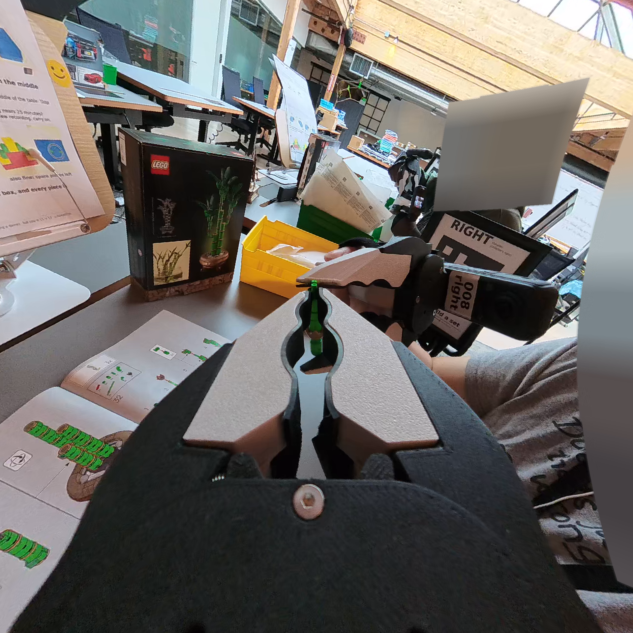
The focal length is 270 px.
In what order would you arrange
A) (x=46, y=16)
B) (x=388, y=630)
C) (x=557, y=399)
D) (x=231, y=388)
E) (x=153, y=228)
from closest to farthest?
(x=388, y=630)
(x=231, y=388)
(x=557, y=399)
(x=153, y=228)
(x=46, y=16)

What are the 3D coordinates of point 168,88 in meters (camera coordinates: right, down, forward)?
(-1.170, -1.803, 2.101)

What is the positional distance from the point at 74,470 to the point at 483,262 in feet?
2.547

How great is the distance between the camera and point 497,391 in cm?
35.0

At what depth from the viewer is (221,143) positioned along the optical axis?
173.67 inches

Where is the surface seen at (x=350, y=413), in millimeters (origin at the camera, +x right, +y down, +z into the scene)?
(9, 26, 71)

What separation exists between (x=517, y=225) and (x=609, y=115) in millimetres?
7266

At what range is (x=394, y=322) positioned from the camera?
21.5 cm

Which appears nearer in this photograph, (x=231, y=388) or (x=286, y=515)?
(x=286, y=515)

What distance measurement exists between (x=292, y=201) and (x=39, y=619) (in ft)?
4.243

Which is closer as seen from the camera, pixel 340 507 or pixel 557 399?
pixel 340 507

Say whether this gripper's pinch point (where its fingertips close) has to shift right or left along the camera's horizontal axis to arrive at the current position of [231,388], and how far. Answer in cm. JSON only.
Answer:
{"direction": "left", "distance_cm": 2.4}

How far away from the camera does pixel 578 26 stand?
4422 millimetres

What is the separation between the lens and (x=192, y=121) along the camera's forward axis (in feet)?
15.646

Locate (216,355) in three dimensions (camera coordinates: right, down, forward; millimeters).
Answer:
(-34, 13, 91)

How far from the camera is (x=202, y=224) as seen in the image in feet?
1.557

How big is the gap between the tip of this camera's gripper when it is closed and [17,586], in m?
0.343

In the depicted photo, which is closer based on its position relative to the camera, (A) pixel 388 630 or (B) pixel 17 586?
(A) pixel 388 630

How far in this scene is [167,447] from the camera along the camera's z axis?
0.063 m

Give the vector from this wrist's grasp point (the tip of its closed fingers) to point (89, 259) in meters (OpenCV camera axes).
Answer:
(-0.440, -0.095, 0.362)

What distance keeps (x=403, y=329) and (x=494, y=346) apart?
2.300m

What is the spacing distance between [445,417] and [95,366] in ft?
1.448

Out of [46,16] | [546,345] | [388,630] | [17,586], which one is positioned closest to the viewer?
[388,630]

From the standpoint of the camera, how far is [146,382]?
37.2 centimetres

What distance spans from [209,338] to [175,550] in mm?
465

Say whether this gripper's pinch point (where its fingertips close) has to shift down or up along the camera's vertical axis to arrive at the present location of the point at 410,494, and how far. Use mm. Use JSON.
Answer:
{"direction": "down", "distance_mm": 48}

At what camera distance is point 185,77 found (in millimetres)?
4971
